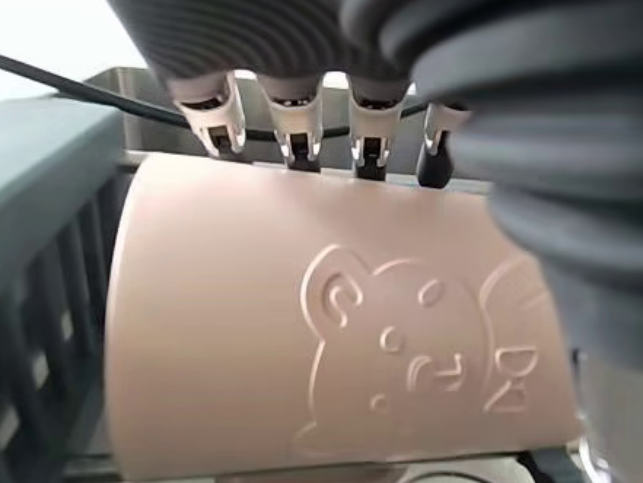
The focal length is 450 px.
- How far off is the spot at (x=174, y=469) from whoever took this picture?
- 11.2 centimeters.
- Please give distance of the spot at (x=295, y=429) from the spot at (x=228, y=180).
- 6.3 centimeters.
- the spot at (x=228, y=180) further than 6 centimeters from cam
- Yep.
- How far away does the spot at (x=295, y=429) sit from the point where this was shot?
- 10.7 centimeters.
